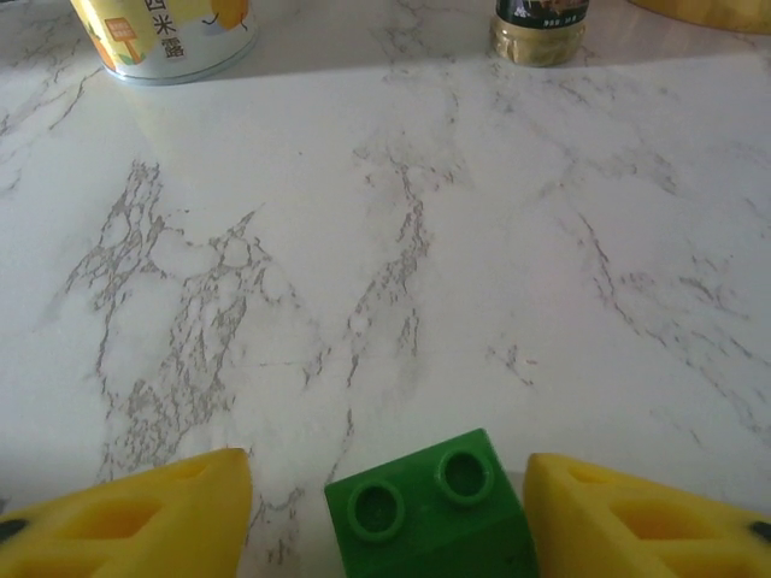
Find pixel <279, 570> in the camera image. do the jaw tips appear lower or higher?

Higher.

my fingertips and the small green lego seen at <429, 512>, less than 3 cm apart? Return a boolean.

True

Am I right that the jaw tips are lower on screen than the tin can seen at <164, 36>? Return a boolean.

True.

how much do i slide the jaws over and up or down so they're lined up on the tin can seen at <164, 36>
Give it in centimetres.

9.3 cm left and 8.7 cm up.

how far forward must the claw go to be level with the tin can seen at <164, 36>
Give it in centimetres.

Roughly 14.8 cm.

